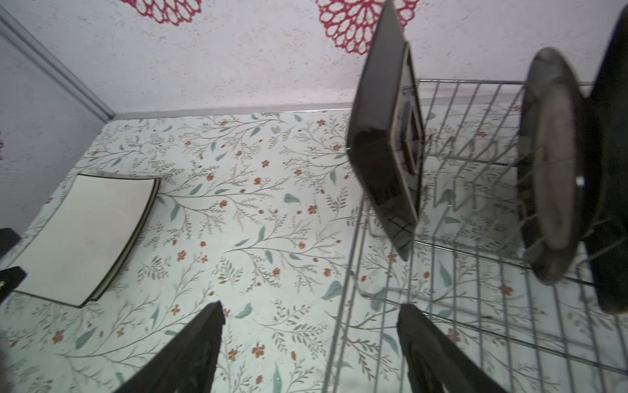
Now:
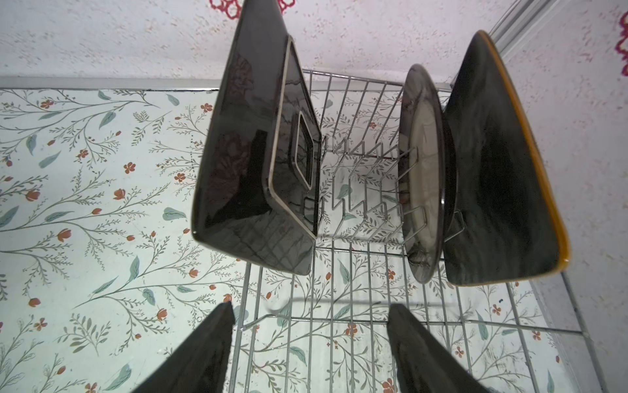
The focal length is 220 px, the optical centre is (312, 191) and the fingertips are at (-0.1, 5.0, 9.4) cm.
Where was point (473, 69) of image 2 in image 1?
[624, 45]
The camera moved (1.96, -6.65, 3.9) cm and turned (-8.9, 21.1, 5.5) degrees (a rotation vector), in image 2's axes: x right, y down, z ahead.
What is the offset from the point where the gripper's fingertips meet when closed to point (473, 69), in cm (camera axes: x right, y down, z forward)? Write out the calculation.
Same point in image 1: (624, 45)
Lens distortion: small
Without the rotation = (624, 45) rotated by (8.9, -21.1, -5.5) degrees = (465, 30)
Disparity in y = 30 − 69 = -39 px
Pixels from centre = 30 − 191 = -161 px
Depth = (focal length × move down − pixels from centre × move ahead) / disparity = (220 × (-6.65) − (-161) × 3.9) / (-39) = (-1463 − (-627.9)) / (-39) = -835.1 / (-39) = 21.4 cm
Right of the camera ≈ 15.8 cm
Down from the camera ≈ -11.2 cm
Offset = (right, down, depth) − fingertips = (15.8, -11.2, 21.4) − (-0.1, 5.0, 9.4) = (15.9, -16.2, 12.0) cm
Between the fingers? no
